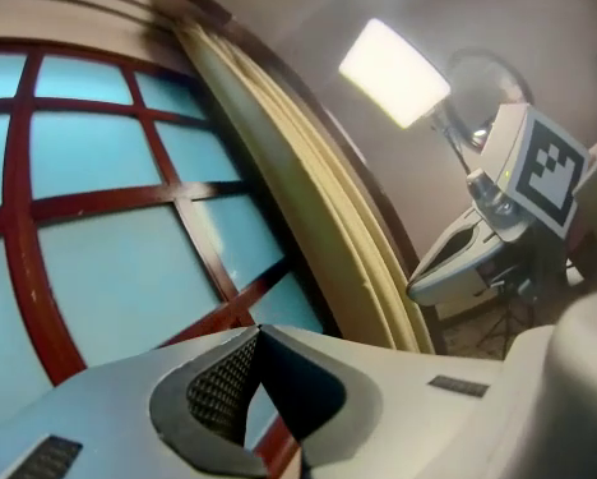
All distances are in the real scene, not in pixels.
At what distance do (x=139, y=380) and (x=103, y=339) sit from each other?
0.20 m

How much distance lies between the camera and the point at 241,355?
0.09 metres

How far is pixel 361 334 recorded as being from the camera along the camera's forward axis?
473mm

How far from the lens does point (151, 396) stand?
4.0 cm

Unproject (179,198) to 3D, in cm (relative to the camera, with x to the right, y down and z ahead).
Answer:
(-23.1, -8.0, 32.4)

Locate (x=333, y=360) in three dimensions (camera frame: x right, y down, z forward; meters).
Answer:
(0.016, 0.051, 0.076)

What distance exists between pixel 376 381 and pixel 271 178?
0.49 m

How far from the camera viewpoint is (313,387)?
0.246 feet

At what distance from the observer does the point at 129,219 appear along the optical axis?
226 mm

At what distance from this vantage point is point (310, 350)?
8.4 cm

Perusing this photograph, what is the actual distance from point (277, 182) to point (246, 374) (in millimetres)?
460

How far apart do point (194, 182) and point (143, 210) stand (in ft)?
0.50

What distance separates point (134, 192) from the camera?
0.810 feet

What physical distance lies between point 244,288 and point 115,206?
27.7 centimetres

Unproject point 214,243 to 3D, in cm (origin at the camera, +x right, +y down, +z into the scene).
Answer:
(-16.4, 0.9, 35.6)

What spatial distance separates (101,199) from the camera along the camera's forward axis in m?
0.19

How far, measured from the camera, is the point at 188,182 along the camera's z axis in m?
0.36
